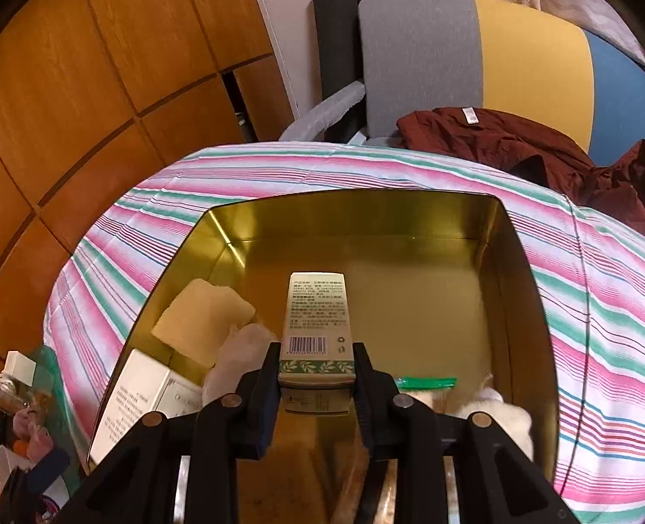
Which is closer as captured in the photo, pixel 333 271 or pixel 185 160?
pixel 333 271

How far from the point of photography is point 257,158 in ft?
1.43

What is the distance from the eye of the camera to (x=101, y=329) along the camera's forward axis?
25.0 centimetres

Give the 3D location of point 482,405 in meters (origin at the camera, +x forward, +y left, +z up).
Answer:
(0.096, -0.077, -0.067)

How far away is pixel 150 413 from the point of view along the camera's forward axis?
0.198 feet

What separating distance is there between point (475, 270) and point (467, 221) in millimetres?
43

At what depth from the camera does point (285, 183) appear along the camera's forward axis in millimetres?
352

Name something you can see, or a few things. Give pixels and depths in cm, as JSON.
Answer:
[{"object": "gold tin", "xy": [525, 280], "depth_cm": 13.2}, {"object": "small green-trimmed carton", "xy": [317, 323], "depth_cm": 11.7}]

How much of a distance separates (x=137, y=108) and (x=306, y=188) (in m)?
0.68

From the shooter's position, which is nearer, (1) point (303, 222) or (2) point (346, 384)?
(2) point (346, 384)

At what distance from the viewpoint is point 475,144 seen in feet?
1.83

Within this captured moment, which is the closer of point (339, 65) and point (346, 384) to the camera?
point (346, 384)

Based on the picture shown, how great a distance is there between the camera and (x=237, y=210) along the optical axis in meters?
0.25

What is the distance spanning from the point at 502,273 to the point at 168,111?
3.062 ft

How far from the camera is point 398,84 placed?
2.210 feet

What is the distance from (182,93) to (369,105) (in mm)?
625

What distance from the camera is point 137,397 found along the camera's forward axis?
12.3cm

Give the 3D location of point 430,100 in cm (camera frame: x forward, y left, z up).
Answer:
(65.4, -33.1, 49.7)
